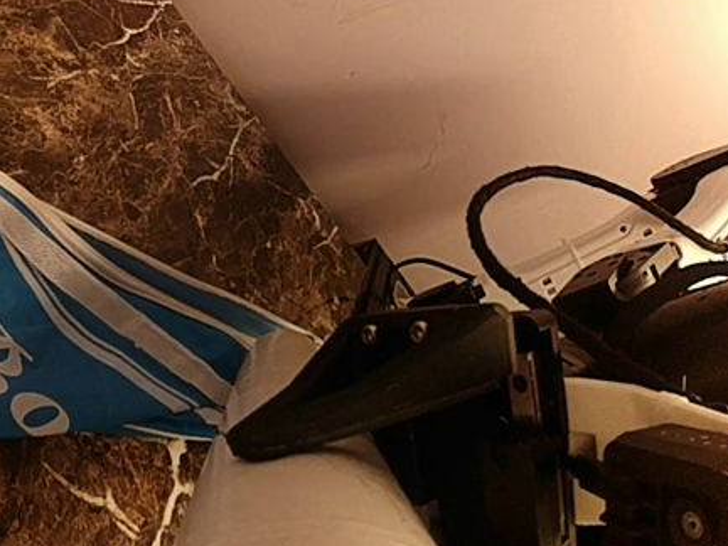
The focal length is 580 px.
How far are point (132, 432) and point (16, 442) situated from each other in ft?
0.254

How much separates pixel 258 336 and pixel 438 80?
1.365ft

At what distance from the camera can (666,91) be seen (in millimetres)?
640

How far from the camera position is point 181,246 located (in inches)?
17.44

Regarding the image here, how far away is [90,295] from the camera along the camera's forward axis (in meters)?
0.322

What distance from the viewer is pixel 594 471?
0.158m

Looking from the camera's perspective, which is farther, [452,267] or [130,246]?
[452,267]

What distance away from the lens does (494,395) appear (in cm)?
17.9

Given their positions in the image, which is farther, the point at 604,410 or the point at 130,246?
the point at 130,246

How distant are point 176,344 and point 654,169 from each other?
0.632 meters

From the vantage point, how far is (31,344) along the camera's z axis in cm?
26.8

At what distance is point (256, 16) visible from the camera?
0.673 metres

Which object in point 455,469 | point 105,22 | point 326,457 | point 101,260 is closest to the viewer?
point 326,457

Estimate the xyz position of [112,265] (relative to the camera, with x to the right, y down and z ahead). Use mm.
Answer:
(-161, -6, 348)

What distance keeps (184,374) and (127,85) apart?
0.272m

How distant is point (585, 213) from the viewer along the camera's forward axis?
0.741 metres

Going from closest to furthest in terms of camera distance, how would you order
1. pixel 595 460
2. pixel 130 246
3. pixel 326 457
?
1. pixel 326 457
2. pixel 595 460
3. pixel 130 246

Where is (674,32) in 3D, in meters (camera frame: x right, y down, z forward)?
(0.381, -0.299, 0.601)

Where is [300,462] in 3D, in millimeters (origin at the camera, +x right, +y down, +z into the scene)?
(-14, 43, 126)

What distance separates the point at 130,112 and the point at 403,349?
392 mm

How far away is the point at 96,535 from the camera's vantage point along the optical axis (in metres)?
0.266

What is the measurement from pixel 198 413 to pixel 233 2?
537 millimetres
